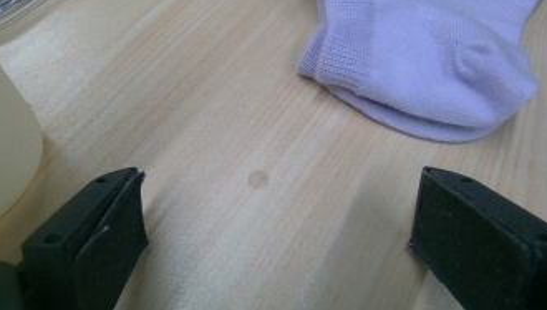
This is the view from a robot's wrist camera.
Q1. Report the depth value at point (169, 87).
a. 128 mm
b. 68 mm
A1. a

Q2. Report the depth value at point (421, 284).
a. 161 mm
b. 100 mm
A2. b

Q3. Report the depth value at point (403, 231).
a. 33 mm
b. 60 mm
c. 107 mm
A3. c

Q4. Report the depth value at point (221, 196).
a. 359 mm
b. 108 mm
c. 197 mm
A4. b

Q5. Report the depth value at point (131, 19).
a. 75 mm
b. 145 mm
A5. b

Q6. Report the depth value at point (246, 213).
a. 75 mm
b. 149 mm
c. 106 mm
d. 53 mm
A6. c

